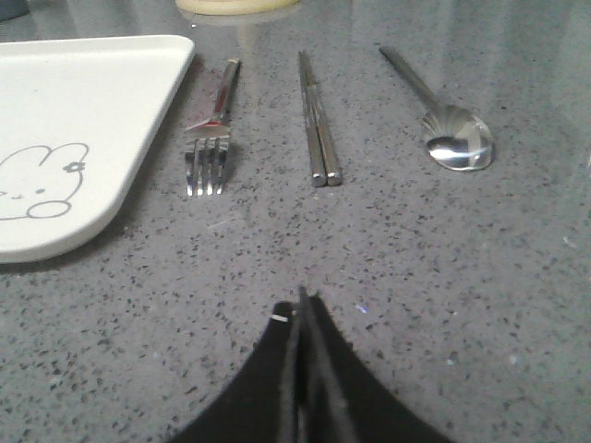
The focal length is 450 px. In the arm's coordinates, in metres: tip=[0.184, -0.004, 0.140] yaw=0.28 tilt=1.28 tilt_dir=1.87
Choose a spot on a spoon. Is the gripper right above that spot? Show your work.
Spoon: at (443, 114)
Going straight down, the gripper lands at: (314, 407)
Offset right in the picture ≈ 0.086 m
Offset up in the picture ≈ 0.179 m
Picture right, in the arm's axes = (cos(yaw), sin(yaw)) = (cos(0.28), sin(0.28)) = (0.961, 0.276)
Picture up, in the arm's axes = (-sin(yaw), cos(yaw)) = (-0.276, 0.961)
Move = offset right × picture right + offset up × picture up = 0.086 × (0.961, 0.276) + 0.179 × (-0.276, 0.961) = (0.033, 0.196) m
New position = tip + move = (0.184, -0.004) + (0.033, 0.196) = (0.217, 0.192) m
Length of the move = √(0.033² + 0.196²) = 0.199 m
Lined up (within 0.02 m)? 0.199 ≥ 0.02, so no
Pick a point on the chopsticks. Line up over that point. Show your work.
Chopsticks: at (316, 121)
Going straight down, the gripper lands at: (314, 407)
Offset right in the picture ≈ 0.009 m
Offset up in the picture ≈ 0.177 m
Picture right, in the arm's axes = (cos(yaw), sin(yaw)) = (cos(0.28), sin(0.28)) = (0.961, 0.276)
Picture up, in the arm's axes = (-sin(yaw), cos(yaw)) = (-0.276, 0.961)
Move = offset right × picture right + offset up × picture up = 0.009 × (0.961, 0.276) + 0.177 × (-0.276, 0.961) = (-0.040, 0.173) m
New position = tip + move = (0.184, -0.004) + (-0.040, 0.173) = (0.144, 0.169) m
Length of the move = √((-0.040)² + 0.173²) = 0.178 m
Already lined up (within 0.02 m)? 0.178 ≥ 0.02, so no
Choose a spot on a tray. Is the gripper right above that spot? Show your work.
Tray: at (84, 102)
Going straight down, the gripper lands at: (314, 407)
Offset right in the picture ≈ -0.148 m
Offset up in the picture ≈ 0.224 m
Picture right, in the arm's axes = (cos(yaw), sin(yaw)) = (cos(0.28), sin(0.28)) = (0.961, 0.276)
Picture up, in the arm's axes = (-sin(yaw), cos(yaw)) = (-0.276, 0.961)
Move = offset right × picture right + offset up × picture up = -0.148 × (0.961, 0.276) + 0.224 × (-0.276, 0.961) = (-0.204, 0.174) m
New position = tip + move = (0.184, -0.004) + (-0.204, 0.174) = (-0.020, 0.170) m
Length of the move = √((-0.204)² + 0.174²) = 0.268 m
Lined up (within 0.02 m)? 0.268 ≥ 0.02, so no
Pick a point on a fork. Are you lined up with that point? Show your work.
Fork: at (211, 138)
Going straight down, the gripper lands at: (314, 407)
Offset right in the picture ≈ -0.047 m
Offset up in the picture ≈ 0.141 m
Picture right, in the arm's axes = (cos(yaw), sin(yaw)) = (cos(0.28), sin(0.28)) = (0.961, 0.276)
Picture up, in the arm's axes = (-sin(yaw), cos(yaw)) = (-0.276, 0.961)
Move = offset right × picture right + offset up × picture up = -0.047 × (0.961, 0.276) + 0.141 × (-0.276, 0.961) = (-0.084, 0.123) m
New position = tip + move = (0.184, -0.004) + (-0.084, 0.123) = (0.100, 0.119) m
Length of the move = √((-0.084)² + 0.123²) = 0.149 m
Lined up (within 0.02 m)? 0.149 ≥ 0.02, so no
